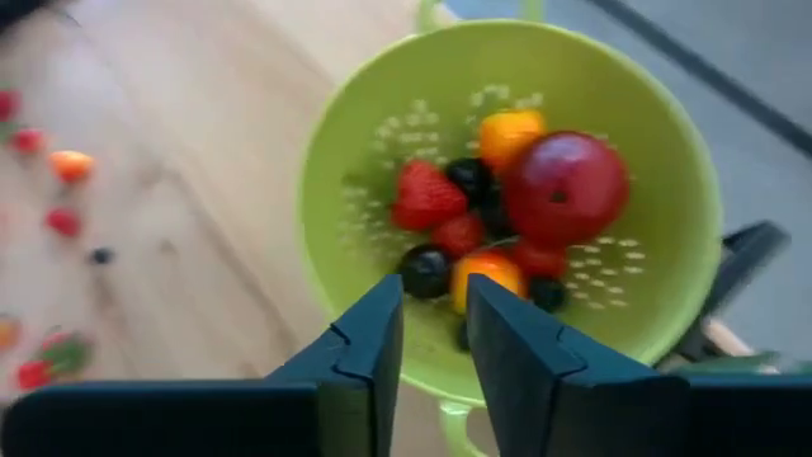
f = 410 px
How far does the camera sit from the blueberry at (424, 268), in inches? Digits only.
7.2
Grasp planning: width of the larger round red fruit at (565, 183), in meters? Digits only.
0.047
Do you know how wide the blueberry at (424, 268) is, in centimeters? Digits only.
2.4
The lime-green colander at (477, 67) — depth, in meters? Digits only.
0.189
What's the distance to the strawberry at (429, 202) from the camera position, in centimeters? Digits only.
18.2
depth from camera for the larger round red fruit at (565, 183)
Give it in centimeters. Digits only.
15.2
